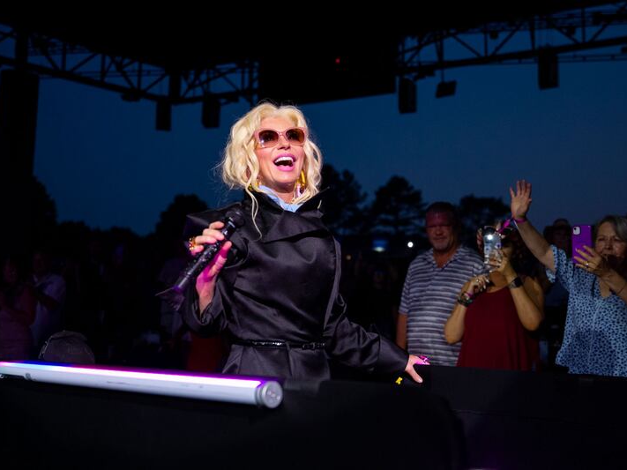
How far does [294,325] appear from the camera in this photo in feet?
6.81

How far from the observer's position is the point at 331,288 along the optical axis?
2222 millimetres

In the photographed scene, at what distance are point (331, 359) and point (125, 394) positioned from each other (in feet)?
3.49

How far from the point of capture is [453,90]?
504 inches

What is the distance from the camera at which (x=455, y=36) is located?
12.0 meters

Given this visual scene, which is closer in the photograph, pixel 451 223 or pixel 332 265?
pixel 332 265

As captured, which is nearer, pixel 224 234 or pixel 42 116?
pixel 224 234

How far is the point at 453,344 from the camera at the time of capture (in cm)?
442

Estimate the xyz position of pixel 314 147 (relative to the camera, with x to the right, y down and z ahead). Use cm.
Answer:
(0, -33, 255)

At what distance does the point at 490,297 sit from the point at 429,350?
62cm

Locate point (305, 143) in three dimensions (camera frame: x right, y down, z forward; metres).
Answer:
(-0.03, -0.34, 2.47)

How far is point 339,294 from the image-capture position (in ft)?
7.55

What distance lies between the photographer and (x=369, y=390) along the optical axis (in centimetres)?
107

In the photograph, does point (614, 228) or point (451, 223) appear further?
point (451, 223)

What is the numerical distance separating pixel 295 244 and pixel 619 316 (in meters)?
2.01

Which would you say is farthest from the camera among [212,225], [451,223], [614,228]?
[451,223]

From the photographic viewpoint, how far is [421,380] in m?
2.13

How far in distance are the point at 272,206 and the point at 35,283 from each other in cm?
538

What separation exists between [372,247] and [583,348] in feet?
85.8

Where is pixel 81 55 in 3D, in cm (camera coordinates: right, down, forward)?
(-448, -346, 1306)

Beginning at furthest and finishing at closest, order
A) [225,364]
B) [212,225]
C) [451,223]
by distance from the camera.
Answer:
1. [451,223]
2. [225,364]
3. [212,225]

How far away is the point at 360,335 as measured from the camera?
230cm

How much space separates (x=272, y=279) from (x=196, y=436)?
833 mm
